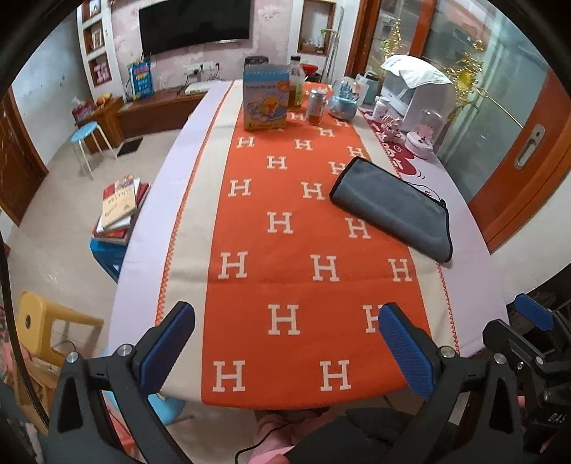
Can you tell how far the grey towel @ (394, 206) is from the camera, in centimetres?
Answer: 43.6 cm
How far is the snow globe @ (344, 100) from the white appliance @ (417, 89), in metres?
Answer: 0.267 m
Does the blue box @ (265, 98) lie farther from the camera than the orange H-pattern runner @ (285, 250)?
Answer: yes
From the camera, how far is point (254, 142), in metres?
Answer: 0.528 m
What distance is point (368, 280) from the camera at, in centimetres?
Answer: 35.2 cm
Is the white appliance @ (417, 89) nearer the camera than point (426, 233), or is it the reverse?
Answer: point (426, 233)
